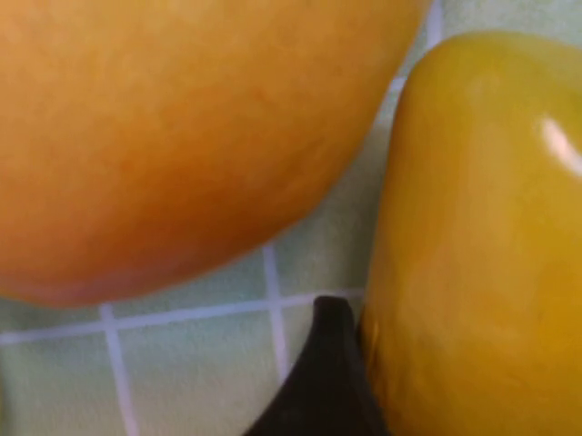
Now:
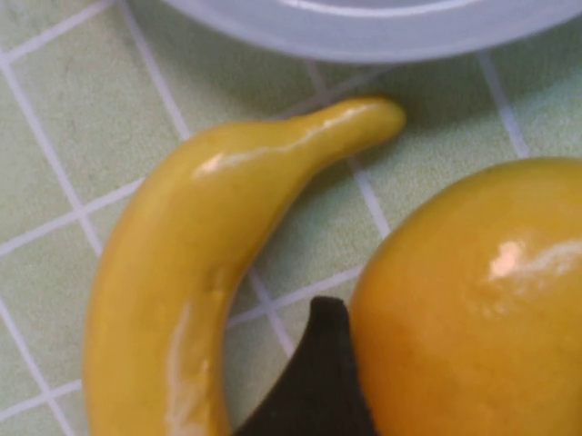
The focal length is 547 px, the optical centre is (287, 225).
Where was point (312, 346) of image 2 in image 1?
on the gripper
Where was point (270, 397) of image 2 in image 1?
on the gripper
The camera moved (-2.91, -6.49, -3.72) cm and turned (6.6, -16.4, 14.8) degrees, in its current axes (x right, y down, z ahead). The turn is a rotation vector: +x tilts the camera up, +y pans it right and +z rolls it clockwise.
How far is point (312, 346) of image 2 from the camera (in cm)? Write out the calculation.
Same point in image 1: it moves with the camera, so can't triangulate
Depth ≈ 8.9 cm
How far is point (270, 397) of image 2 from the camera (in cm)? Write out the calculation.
Same point in image 1: it moves with the camera, so can't triangulate
Depth ≈ 7.3 cm
